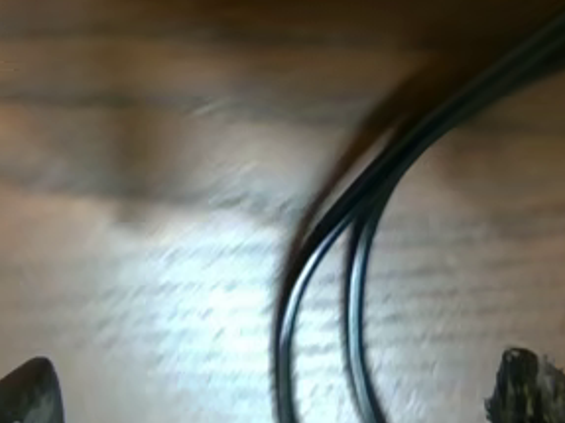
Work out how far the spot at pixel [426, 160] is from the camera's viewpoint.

The depth is 12 cm.

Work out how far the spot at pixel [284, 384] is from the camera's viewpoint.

The depth is 14 cm.

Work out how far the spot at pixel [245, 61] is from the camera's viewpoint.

The depth is 11 cm.

